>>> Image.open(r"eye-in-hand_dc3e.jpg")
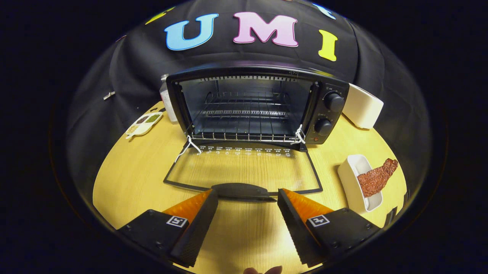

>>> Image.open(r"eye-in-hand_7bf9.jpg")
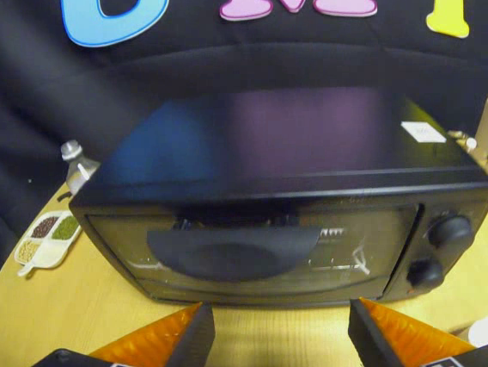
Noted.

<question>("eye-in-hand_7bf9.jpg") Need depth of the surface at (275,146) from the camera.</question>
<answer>roughly 8.4 in</answer>
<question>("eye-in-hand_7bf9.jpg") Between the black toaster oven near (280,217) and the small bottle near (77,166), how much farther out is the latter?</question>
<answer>roughly 6.6 in</answer>
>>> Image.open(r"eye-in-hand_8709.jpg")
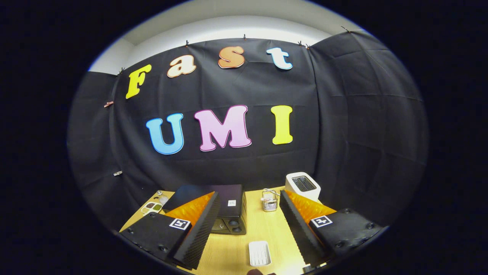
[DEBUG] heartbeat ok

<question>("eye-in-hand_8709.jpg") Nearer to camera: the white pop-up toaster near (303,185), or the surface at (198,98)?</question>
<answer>the white pop-up toaster near (303,185)</answer>
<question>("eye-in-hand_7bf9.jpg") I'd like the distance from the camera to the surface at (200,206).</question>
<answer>roughly 6.8 in</answer>
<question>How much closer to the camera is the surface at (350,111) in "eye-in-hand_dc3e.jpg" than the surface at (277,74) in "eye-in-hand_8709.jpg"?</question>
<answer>16.3 in</answer>
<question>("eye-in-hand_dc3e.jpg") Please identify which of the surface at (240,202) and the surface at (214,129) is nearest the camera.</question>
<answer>the surface at (240,202)</answer>
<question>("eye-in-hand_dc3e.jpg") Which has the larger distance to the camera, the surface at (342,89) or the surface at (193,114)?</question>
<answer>the surface at (193,114)</answer>
